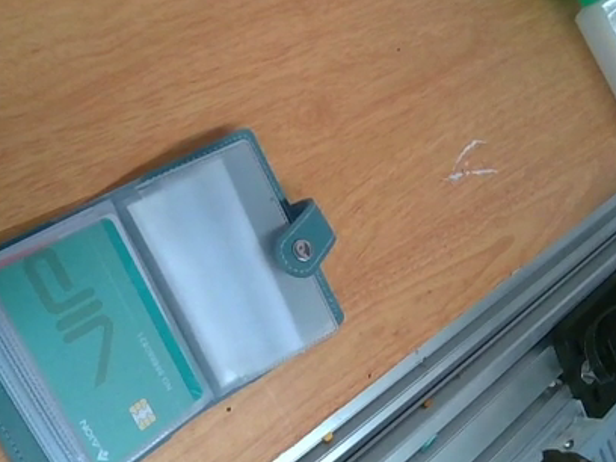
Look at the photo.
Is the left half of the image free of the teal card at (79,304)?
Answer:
no
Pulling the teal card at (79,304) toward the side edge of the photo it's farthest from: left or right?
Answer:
right
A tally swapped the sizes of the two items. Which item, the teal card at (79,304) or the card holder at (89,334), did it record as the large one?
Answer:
the teal card
